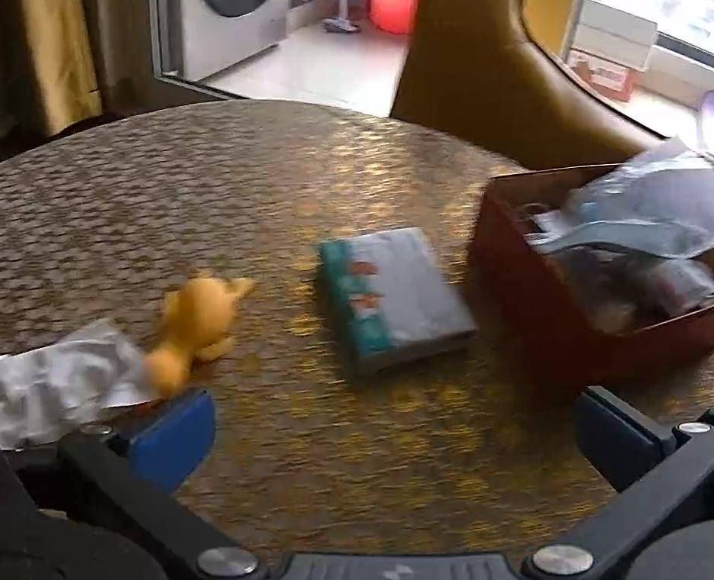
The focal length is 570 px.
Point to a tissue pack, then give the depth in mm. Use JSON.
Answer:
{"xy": [395, 298], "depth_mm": 404}

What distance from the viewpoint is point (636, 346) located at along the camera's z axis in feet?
1.147

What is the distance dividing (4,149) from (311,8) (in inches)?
57.53

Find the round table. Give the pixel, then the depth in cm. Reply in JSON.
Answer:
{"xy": [173, 183], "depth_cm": 52.6}

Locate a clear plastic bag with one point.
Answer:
(661, 206)

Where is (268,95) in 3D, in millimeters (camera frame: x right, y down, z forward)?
(-301, -641, 1812)

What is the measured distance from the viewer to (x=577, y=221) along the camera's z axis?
1.501ft

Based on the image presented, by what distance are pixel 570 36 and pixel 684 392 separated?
2.668 feet

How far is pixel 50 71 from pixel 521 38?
4.067 ft

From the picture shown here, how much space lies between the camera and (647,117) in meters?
1.961

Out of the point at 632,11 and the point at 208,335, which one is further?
the point at 632,11

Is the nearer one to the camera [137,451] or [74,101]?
[137,451]

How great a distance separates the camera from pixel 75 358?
35.6cm

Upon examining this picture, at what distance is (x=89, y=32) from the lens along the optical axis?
1.391 meters

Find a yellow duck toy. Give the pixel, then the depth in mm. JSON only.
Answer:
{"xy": [196, 323], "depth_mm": 370}

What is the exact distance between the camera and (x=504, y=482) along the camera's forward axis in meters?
0.330

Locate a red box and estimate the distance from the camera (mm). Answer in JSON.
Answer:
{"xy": [562, 317], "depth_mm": 372}

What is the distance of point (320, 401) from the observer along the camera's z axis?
1.200 ft

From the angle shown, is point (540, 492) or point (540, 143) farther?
point (540, 143)

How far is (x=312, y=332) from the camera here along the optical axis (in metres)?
0.408

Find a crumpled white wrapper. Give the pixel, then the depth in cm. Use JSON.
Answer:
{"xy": [36, 381], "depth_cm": 33.7}

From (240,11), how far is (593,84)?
1.418 m

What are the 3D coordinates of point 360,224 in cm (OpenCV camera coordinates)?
(0.2, -5.7, 50.1)
